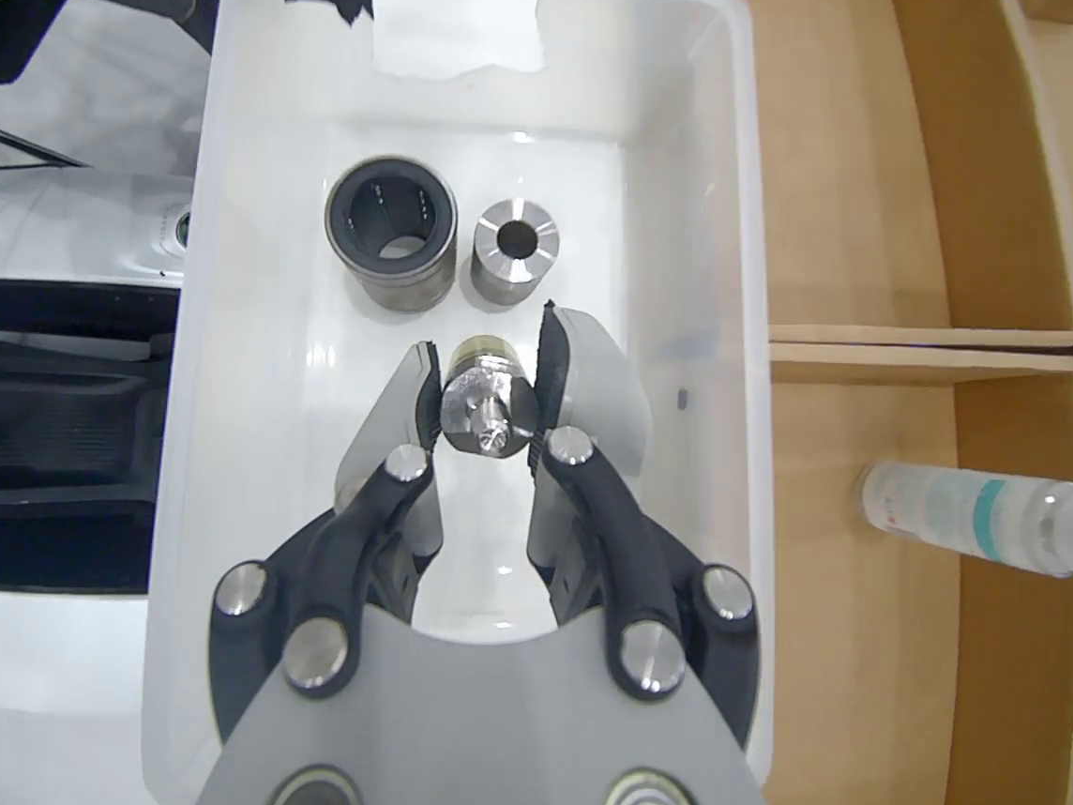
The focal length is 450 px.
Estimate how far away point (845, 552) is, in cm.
24.5
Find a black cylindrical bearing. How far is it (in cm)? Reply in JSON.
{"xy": [392, 217], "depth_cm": 21.1}
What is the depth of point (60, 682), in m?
0.40
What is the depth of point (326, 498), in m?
0.23
